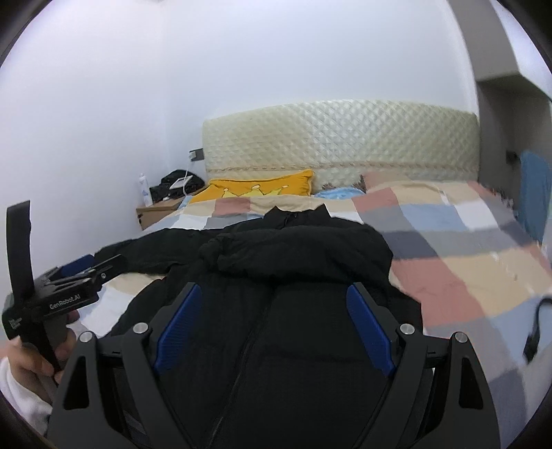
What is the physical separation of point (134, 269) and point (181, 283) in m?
0.23

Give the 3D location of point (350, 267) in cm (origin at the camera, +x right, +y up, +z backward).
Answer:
(14.5, -7.4, -38.6)

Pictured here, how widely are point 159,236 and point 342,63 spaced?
124.1 centimetres

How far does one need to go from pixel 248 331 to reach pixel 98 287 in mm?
225

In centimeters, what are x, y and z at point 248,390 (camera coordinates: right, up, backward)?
(-3.1, -19.6, -20.2)

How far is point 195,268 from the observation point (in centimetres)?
50.6

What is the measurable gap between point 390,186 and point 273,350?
824 mm

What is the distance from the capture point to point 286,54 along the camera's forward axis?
0.95 metres

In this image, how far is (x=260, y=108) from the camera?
3.558 feet

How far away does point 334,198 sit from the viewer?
95.0 centimetres

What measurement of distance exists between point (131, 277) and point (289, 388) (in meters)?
0.56

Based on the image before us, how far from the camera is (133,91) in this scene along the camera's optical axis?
104.9 cm

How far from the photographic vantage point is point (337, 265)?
0.40 metres

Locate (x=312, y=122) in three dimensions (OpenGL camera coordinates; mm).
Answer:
(206, 563, -1026)

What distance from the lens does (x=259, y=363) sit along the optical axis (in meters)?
0.24

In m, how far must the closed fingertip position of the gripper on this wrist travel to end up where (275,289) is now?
0.29

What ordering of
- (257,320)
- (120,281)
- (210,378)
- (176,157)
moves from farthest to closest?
(176,157) → (120,281) → (257,320) → (210,378)

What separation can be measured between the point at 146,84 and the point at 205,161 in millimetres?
865

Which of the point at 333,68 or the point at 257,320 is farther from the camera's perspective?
the point at 333,68

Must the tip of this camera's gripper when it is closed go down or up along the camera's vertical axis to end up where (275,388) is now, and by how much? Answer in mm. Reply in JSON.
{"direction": "down", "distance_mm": 153}

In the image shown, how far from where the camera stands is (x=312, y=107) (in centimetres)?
99.7

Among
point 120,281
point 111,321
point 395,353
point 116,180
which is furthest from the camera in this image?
point 116,180

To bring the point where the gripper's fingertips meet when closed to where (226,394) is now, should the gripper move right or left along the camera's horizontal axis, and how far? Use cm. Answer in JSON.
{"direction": "left", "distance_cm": 6.0}

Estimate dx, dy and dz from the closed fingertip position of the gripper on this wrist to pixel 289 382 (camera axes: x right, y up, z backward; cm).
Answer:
(1.8, -14.8, -7.8)

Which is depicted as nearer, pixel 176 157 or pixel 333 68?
pixel 333 68

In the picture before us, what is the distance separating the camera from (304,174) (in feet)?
3.49
